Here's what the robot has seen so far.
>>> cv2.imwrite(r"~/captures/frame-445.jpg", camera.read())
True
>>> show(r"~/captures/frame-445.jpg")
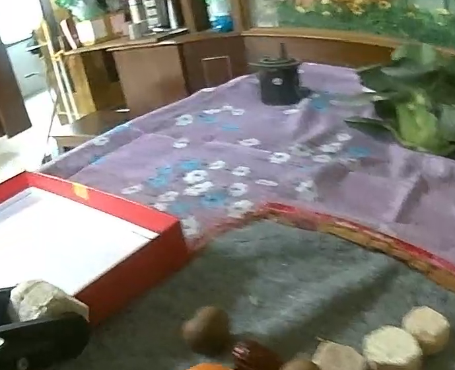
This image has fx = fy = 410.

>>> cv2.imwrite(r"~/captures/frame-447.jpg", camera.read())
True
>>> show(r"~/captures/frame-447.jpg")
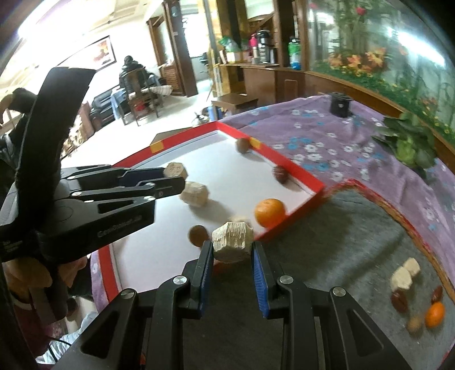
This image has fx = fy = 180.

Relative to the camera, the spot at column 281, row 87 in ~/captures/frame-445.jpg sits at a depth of 559 millimetres.
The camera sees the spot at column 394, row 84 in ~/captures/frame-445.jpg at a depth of 395 millimetres.
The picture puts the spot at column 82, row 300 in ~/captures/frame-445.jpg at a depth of 210 millimetres.
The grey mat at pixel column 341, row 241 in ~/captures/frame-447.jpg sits 165 millimetres from the camera.
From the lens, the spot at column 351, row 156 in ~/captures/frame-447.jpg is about 263 millimetres away.
